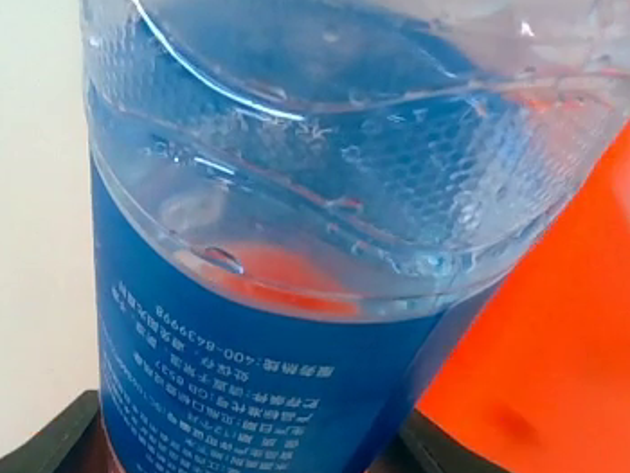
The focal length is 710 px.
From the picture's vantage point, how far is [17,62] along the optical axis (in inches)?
27.98

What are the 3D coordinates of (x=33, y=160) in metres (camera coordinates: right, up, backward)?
(-0.286, 0.077, -0.708)

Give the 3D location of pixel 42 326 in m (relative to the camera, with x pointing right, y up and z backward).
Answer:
(-0.278, -0.091, -0.695)

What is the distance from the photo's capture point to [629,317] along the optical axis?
377 mm

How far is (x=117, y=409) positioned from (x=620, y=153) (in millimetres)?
307

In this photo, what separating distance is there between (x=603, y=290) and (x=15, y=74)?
1.959 ft

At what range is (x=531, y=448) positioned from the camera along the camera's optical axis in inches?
12.08

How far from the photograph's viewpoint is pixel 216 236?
0.085 m

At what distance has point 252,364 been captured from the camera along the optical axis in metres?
0.094

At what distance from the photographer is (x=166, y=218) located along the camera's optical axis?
0.085m

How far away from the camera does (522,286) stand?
1.017 feet

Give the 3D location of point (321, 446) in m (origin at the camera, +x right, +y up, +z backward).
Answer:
(0.001, -0.033, -0.110)

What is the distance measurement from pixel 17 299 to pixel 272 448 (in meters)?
0.642

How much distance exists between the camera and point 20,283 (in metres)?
0.685

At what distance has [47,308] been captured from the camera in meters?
0.701
